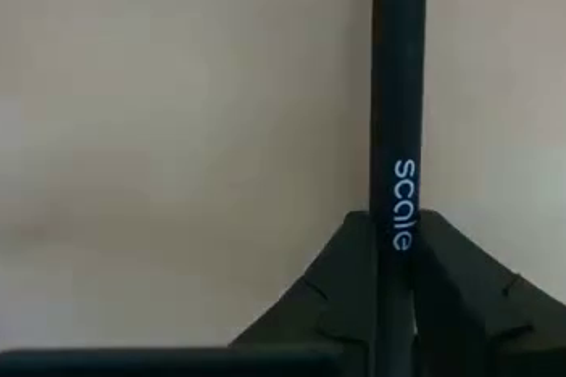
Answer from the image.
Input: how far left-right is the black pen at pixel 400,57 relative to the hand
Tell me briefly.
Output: Close to 0.2 centimetres left.
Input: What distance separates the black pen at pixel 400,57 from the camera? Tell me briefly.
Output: Approximately 9.5 centimetres.
